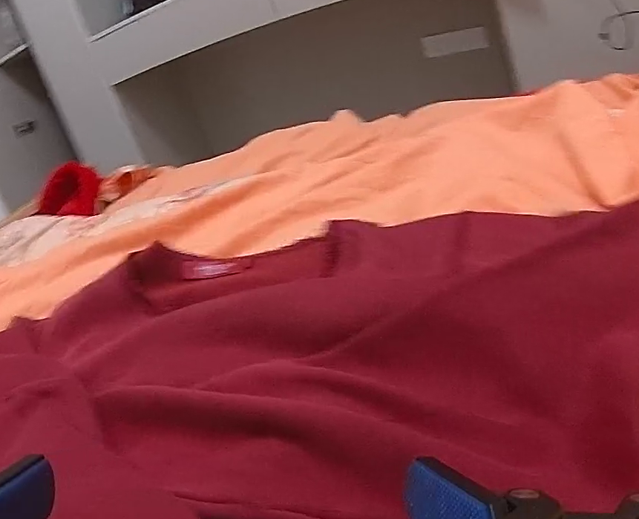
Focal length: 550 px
Which of point [93, 437] and point [306, 451] is at the front, depth-wise?
point [306, 451]
Does this frame include the dark red sweater? Answer yes or no.
yes
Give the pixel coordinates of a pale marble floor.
no pale marble floor visible
depth from camera for point [596, 108]
I need it in millimeters. No need to be exact.
411 millimetres
